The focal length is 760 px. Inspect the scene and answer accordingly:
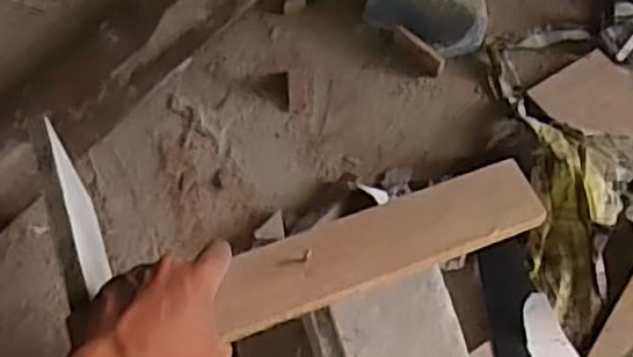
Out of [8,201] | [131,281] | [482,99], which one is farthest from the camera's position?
[482,99]

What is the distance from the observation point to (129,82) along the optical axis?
2.823 feet

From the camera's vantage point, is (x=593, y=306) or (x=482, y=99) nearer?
(x=593, y=306)

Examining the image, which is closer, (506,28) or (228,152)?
(228,152)

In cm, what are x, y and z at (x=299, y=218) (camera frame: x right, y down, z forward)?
(-1.7, 4.2, 80.3)

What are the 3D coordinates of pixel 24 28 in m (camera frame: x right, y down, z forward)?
(-0.364, -0.188, 0.950)

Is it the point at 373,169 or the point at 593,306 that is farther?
the point at 373,169

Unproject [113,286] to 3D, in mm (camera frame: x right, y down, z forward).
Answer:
(-132, 70, 500)

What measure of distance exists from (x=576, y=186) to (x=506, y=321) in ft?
0.51

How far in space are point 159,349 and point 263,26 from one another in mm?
562

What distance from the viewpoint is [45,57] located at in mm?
913

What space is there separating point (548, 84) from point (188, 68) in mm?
430

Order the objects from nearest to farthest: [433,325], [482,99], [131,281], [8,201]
[131,281] → [433,325] → [8,201] → [482,99]

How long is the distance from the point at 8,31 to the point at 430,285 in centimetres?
61.1

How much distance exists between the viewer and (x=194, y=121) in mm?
880

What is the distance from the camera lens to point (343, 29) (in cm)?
94.7

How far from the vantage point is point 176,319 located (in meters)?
0.48

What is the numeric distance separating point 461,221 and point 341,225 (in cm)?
8.7

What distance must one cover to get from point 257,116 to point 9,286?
0.32 meters

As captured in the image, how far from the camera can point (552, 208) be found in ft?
2.53

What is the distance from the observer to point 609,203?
0.76 meters

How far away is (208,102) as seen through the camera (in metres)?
0.89

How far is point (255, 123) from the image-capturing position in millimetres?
881
